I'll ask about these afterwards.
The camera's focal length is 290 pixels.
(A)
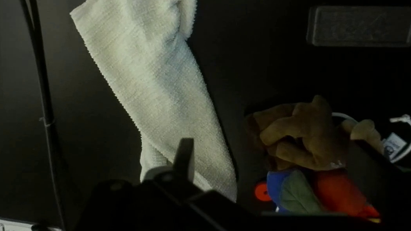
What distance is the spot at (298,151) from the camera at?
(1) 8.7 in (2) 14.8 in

2

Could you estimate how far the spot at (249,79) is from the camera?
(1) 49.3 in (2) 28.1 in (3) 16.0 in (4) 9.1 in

3

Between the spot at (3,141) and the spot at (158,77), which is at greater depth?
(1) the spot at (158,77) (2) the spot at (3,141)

2

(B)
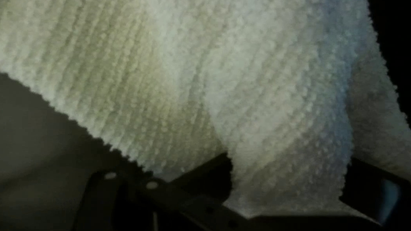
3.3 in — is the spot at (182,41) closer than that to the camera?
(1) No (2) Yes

1

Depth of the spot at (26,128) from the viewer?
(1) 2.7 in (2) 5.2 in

2

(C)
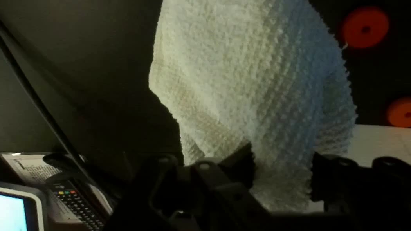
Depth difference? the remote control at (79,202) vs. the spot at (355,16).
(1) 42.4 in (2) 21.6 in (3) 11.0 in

3

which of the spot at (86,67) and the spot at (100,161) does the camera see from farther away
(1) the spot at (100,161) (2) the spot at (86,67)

1

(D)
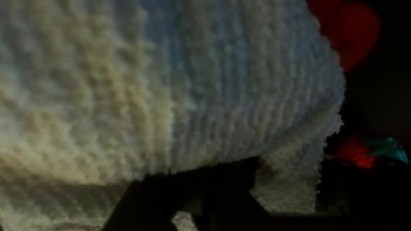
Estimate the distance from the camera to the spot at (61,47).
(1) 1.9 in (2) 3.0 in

2

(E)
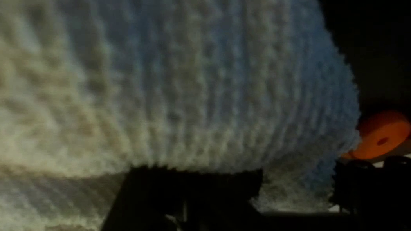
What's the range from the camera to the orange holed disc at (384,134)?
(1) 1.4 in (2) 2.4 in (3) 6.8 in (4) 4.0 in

3

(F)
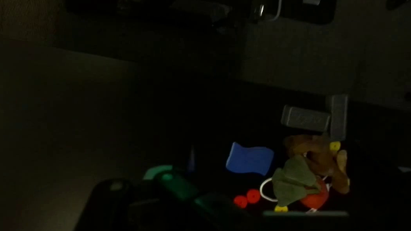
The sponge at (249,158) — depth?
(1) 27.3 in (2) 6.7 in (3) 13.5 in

1

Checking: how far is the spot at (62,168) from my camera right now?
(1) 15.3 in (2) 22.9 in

2

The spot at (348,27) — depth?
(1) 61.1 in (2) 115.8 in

1

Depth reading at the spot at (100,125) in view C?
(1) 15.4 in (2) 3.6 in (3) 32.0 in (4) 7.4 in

1

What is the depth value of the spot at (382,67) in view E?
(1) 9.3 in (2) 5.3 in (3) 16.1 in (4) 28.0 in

2

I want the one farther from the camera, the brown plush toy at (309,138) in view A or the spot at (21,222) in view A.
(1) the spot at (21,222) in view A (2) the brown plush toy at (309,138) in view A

1

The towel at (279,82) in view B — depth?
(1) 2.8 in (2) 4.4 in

2

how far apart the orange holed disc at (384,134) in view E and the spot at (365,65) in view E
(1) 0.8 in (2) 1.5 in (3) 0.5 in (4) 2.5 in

4

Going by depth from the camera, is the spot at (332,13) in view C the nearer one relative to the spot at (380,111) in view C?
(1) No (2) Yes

2

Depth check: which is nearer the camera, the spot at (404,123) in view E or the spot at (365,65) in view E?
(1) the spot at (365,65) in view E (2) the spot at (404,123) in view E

1

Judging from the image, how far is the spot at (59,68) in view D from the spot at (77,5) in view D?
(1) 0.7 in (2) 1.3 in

1

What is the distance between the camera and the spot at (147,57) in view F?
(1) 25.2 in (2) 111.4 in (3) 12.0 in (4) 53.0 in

4

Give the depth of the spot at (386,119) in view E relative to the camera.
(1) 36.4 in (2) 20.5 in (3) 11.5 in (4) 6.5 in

4

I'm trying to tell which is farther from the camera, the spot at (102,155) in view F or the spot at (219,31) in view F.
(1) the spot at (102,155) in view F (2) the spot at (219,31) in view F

2

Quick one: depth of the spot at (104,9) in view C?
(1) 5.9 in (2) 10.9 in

2

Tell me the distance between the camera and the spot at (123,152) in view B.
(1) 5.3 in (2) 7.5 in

1

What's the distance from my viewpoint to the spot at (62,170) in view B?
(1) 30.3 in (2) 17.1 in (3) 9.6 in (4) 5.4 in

4

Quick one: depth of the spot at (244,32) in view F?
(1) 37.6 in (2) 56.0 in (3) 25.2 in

2

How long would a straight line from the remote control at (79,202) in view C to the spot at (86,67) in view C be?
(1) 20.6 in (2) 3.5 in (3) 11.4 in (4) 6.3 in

3

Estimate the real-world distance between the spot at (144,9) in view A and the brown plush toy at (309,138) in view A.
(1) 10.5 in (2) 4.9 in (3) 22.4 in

1

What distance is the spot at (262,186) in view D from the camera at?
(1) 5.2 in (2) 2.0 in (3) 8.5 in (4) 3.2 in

1

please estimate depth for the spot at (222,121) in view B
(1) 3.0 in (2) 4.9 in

2

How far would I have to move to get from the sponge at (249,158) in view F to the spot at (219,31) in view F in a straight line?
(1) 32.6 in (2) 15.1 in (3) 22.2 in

1

